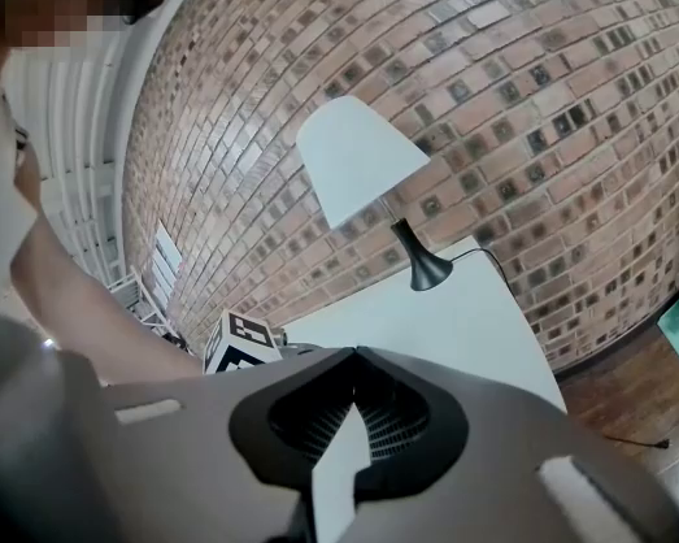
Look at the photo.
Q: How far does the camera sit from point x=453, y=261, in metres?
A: 0.361 metres.
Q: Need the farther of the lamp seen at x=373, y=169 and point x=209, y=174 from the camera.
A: Point x=209, y=174.
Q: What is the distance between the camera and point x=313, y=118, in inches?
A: 9.7 inches.
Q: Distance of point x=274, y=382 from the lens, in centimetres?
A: 7.1 centimetres.
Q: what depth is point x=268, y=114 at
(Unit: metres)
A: 0.440 metres.
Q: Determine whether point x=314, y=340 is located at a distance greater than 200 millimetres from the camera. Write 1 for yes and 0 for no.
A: 1
